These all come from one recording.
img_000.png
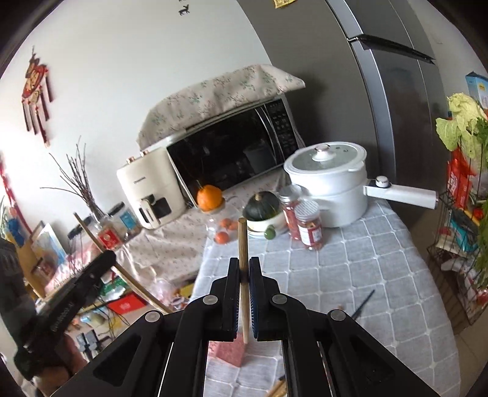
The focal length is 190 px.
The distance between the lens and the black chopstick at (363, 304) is 28.3 cm.
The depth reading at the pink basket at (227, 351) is 25.6 cm.
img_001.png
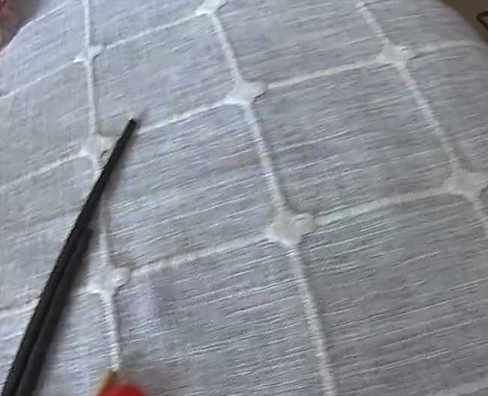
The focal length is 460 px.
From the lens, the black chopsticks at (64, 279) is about 17.3 cm away.
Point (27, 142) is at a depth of 22.1 cm.
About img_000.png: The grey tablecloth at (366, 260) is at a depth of 35.7 cm.
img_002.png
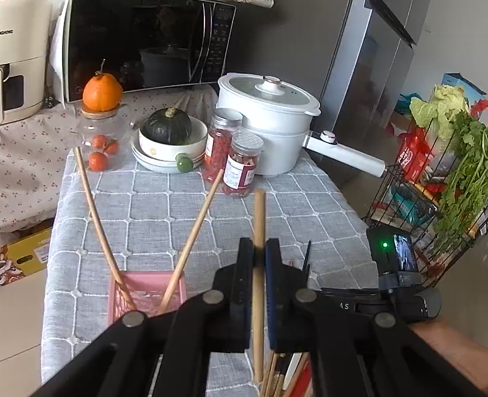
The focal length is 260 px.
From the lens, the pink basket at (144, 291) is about 24.8 cm away.
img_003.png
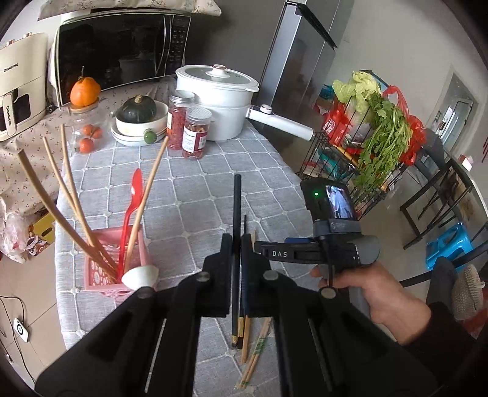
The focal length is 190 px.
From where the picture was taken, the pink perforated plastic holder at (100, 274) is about 16.9 cm away.
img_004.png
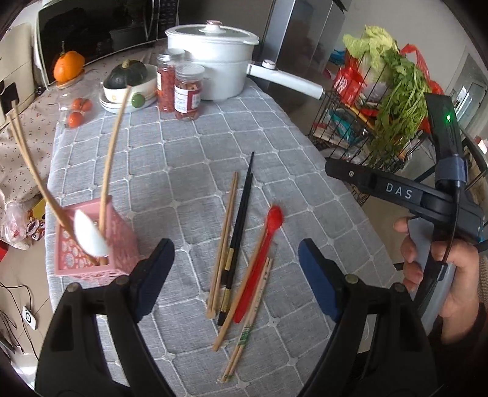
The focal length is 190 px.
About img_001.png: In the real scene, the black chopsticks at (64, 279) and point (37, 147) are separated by 8.1 cm, point to point.
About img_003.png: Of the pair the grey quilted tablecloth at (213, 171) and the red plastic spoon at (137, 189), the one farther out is the grey quilted tablecloth.
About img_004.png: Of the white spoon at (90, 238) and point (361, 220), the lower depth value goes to the white spoon at (90, 238).
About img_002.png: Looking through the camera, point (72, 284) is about 28.6 cm away.
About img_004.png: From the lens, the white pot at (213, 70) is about 35.2 cm away.
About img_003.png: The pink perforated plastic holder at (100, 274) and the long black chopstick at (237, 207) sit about 19.2 cm from each other.
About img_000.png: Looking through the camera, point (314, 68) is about 52.6 cm away.
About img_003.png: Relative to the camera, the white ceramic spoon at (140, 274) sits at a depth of 11.9 cm.
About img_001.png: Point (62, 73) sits 24.1 cm from the camera.
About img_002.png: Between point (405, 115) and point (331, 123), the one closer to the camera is point (331, 123).
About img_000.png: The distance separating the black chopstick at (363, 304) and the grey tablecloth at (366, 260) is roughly 11.3 cm.
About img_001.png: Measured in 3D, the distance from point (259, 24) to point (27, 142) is 13.2 cm.
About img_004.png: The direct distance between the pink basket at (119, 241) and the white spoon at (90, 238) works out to 7.8 cm.
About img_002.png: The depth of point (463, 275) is 108.4 cm.
